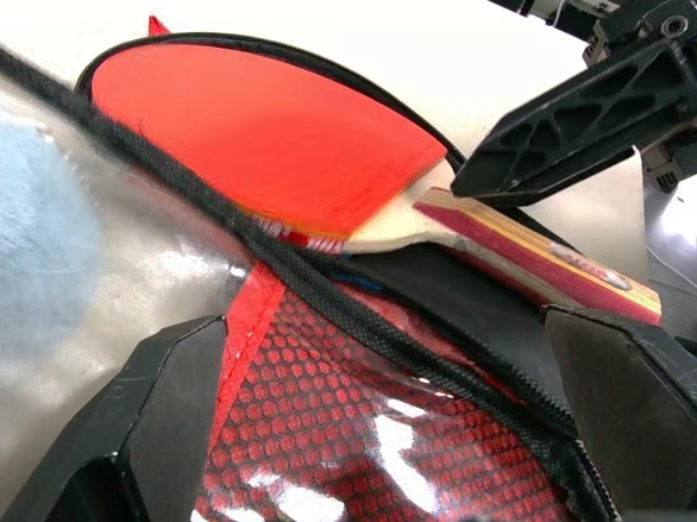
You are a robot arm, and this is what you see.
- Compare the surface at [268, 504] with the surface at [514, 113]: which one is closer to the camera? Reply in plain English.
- When the surface at [268, 504] and the surface at [514, 113] are compared by distance to the camera, the closer is the surface at [268, 504].
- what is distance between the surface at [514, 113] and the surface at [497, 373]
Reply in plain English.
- The distance from the surface at [514, 113] to the surface at [497, 373] is 3.3 inches.
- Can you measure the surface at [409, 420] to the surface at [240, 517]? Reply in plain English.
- As the crow flies, the surface at [409, 420] to the surface at [240, 517] is 2.0 inches.
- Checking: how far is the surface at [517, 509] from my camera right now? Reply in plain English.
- Seen from the camera, the surface at [517, 509] lies at a depth of 4.6 inches.
